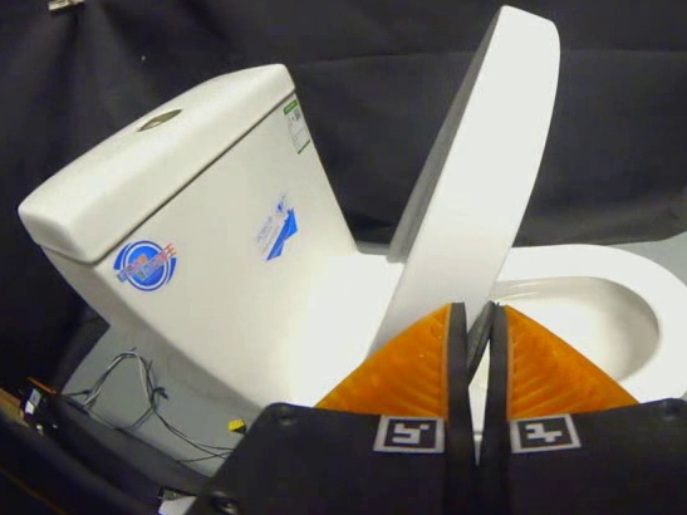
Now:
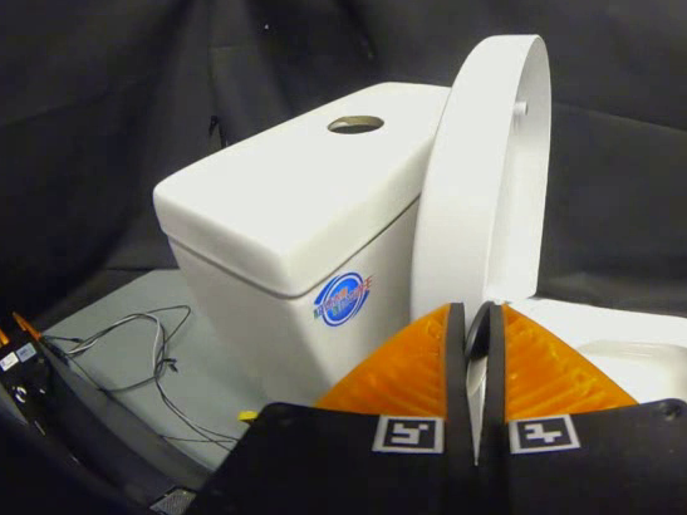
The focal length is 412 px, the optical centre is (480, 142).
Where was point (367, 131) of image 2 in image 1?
[167, 121]
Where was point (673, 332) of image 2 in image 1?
[573, 256]
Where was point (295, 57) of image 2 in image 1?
[174, 79]
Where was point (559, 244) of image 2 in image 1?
hidden
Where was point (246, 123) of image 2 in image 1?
hidden
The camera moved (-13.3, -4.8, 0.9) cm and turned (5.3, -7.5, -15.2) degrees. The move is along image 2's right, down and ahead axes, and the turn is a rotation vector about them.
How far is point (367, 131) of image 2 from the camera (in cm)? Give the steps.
In image 1: (167, 121)
Lens distortion: too large to triangulate
Depth by eye ≈ 31.2 cm
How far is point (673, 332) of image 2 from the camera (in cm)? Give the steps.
In image 1: (573, 256)
Lens distortion: too large to triangulate
Depth by eye ≈ 45.8 cm
